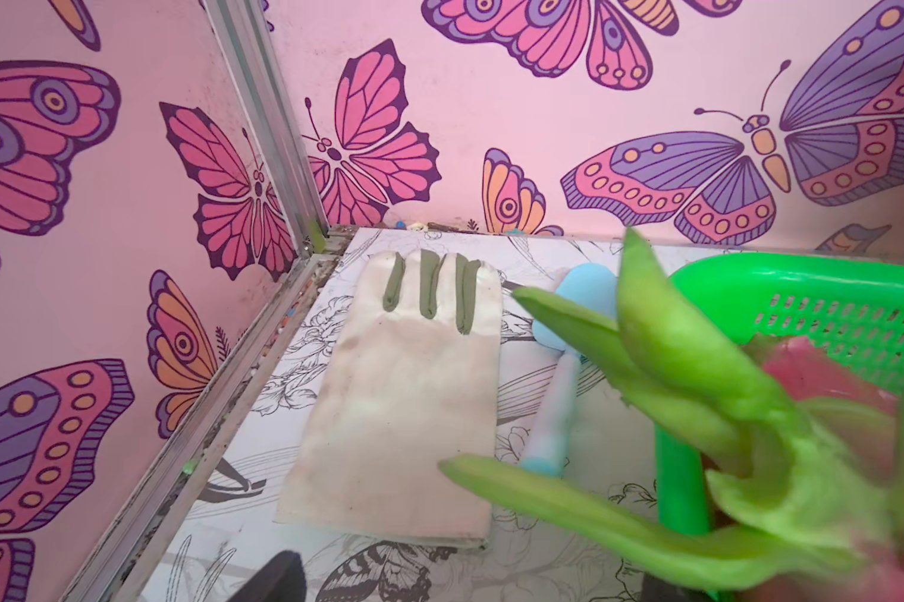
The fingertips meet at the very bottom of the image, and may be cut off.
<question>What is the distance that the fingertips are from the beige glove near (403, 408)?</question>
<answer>19.5 cm.</answer>
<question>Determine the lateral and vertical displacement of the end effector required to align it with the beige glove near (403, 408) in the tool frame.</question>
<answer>Left by 5.0 cm and down by 7.5 cm.</answer>
